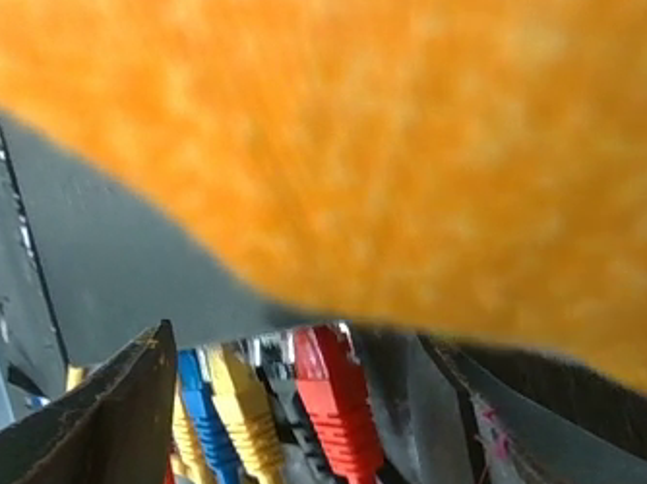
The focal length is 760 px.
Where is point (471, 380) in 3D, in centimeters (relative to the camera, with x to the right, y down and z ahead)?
(2.2, 2.0, 11.2)

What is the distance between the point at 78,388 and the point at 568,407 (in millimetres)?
80

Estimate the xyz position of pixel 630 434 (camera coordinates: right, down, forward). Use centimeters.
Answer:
(4.8, 3.0, 12.0)

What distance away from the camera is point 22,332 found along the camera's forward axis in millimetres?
386

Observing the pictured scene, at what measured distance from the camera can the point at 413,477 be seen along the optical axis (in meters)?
0.17

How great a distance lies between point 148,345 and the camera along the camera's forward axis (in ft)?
0.42

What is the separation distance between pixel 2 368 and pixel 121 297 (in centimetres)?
26.5

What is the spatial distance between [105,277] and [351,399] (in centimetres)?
9.1

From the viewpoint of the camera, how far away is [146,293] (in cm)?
19.2

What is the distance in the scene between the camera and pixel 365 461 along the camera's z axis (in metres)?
0.16

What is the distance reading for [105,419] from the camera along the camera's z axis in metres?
0.10

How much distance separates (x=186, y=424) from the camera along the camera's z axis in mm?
210

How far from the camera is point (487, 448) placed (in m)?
0.09

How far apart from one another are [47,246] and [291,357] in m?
0.12

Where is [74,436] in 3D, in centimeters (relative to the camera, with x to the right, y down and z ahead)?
(-3.0, 2.3, 9.0)

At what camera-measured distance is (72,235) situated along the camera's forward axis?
226 mm

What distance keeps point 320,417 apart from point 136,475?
0.06m

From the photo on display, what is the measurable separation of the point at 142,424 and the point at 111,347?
0.373 feet
